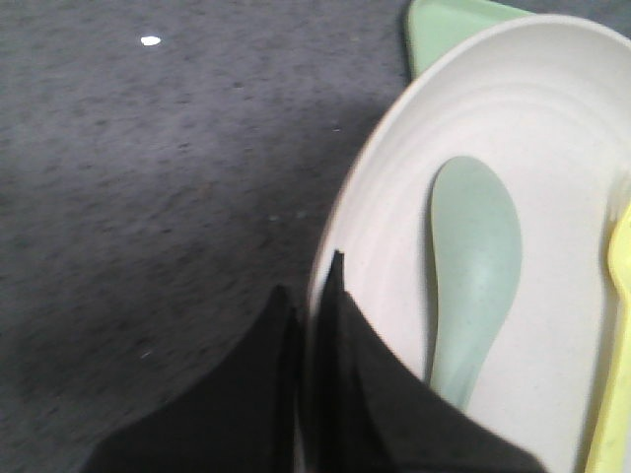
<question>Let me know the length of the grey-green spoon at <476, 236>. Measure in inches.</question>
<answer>roughly 3.3 in</answer>
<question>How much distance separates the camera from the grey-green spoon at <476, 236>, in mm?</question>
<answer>roughly 186 mm</answer>
